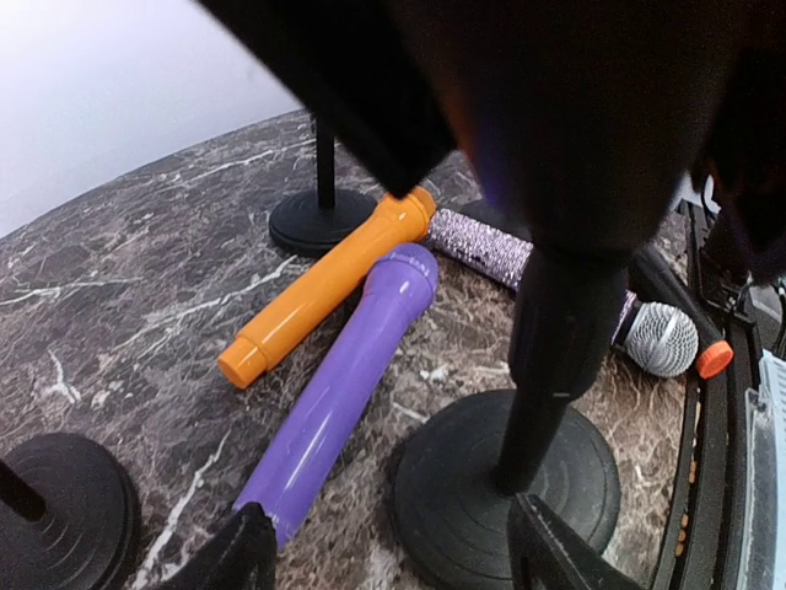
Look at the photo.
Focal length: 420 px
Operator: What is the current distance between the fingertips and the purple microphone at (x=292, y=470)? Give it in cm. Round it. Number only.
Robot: 10
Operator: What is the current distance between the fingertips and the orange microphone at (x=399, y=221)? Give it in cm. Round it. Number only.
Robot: 27
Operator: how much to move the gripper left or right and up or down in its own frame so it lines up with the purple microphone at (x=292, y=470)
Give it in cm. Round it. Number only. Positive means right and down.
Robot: [-4, 6]
